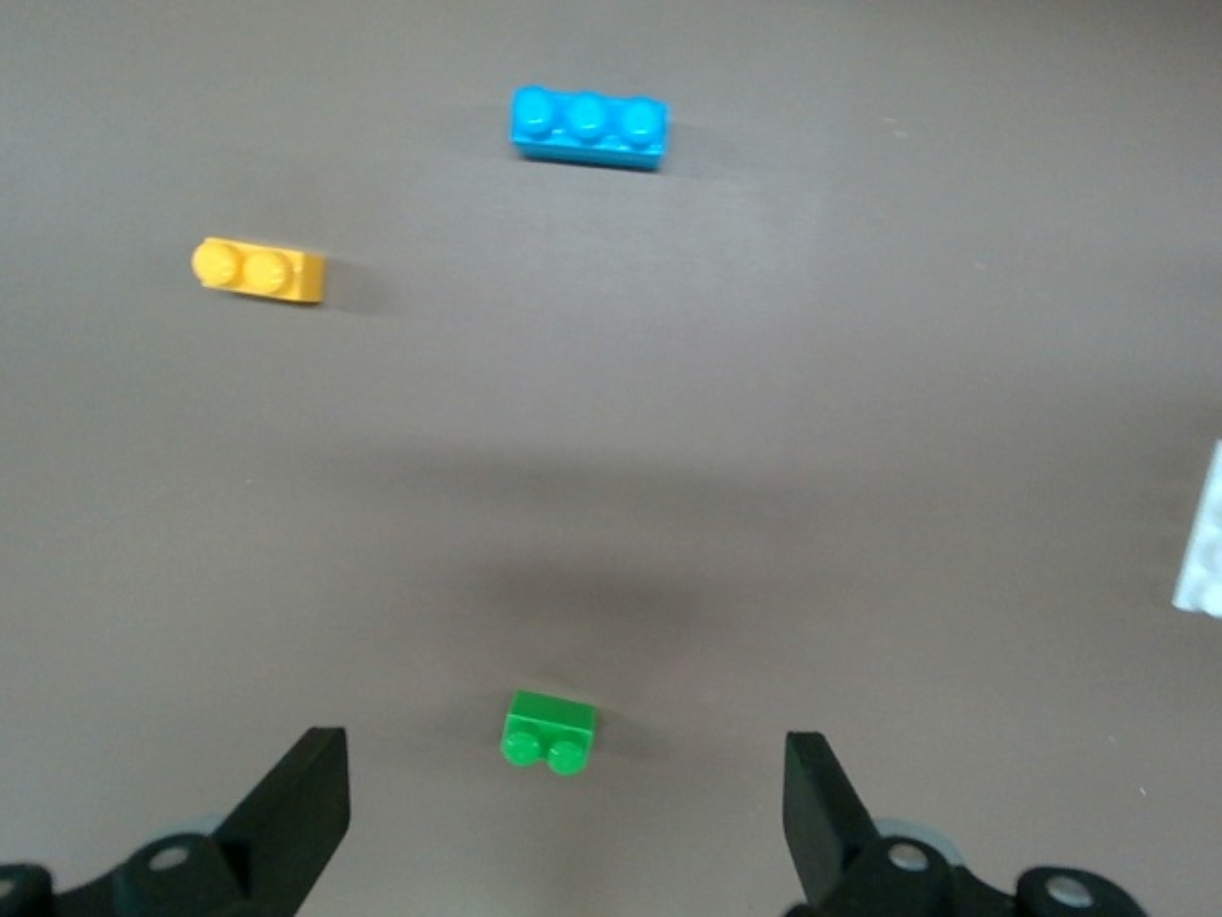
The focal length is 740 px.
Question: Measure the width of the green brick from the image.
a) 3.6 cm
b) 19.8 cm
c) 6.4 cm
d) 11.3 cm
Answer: c) 6.4 cm

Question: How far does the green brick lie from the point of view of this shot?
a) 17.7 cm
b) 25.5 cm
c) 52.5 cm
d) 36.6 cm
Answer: c) 52.5 cm

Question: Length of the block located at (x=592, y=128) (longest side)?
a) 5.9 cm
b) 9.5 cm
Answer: b) 9.5 cm

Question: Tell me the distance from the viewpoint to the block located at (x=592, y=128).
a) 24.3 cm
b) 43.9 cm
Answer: b) 43.9 cm

